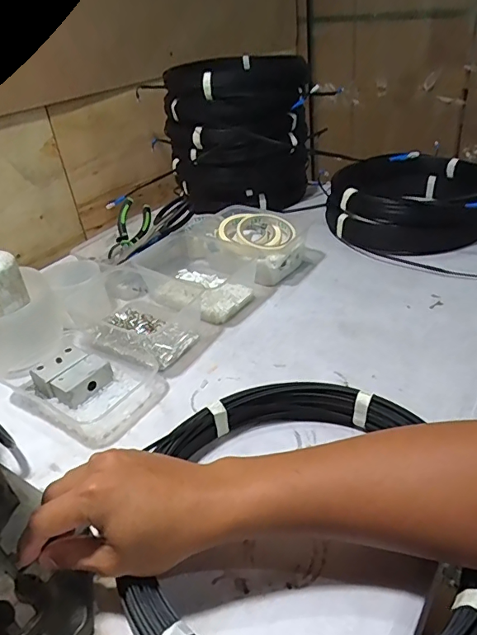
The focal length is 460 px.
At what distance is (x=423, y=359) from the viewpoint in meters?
0.536

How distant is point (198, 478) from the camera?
12.72 inches

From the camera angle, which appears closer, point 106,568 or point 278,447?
point 106,568

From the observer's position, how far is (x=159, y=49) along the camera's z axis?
3.536ft

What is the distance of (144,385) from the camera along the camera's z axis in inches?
22.05

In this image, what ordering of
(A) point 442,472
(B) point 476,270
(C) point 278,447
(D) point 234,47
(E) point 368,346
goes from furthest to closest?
(D) point 234,47
(B) point 476,270
(E) point 368,346
(C) point 278,447
(A) point 442,472

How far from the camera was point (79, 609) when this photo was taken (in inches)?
13.24

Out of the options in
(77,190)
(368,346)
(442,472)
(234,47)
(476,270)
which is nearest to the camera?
(442,472)

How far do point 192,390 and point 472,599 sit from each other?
33.6 centimetres

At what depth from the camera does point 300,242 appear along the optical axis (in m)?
0.730

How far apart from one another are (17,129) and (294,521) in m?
0.867

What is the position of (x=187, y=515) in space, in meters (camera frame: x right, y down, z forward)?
(-0.033, 0.130, 0.306)

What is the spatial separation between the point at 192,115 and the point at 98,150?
29.1 centimetres

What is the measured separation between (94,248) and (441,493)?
65.2 centimetres

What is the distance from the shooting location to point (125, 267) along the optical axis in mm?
680

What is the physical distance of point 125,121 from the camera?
3.394ft

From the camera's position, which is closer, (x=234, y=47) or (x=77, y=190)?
(x=77, y=190)

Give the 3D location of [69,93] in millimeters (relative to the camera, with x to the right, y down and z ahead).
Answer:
(-334, -443, 917)

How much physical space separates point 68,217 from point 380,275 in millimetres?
678

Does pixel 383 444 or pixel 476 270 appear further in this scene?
pixel 476 270

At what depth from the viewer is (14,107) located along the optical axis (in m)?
0.849

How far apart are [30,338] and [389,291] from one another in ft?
1.590

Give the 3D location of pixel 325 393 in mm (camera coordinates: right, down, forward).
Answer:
(87, 76, 461)
